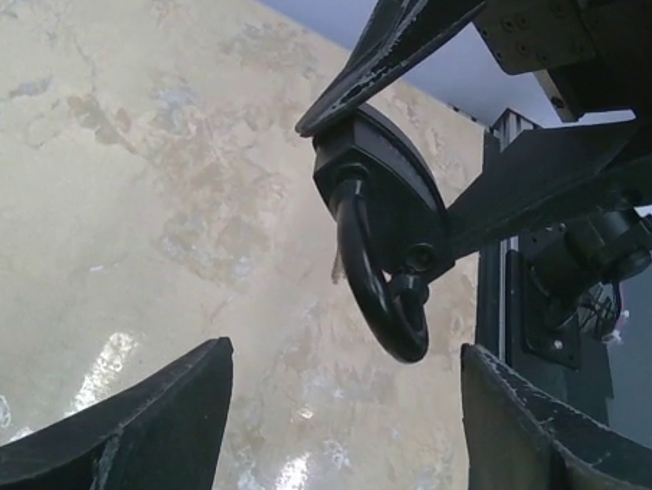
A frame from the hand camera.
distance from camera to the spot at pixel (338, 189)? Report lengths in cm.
16.3
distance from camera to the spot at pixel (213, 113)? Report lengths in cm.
55.6
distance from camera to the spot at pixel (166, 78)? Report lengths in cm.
55.7
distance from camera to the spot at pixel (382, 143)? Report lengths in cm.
17.9
